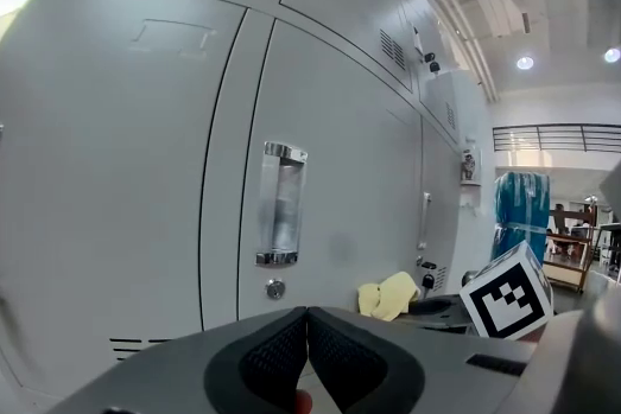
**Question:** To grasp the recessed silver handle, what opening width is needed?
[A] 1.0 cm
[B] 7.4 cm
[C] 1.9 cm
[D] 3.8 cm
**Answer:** [D]

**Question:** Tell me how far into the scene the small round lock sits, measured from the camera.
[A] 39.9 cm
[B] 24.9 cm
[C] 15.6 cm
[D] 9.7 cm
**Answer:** [C]

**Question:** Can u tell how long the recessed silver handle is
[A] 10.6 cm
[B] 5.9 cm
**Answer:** [A]

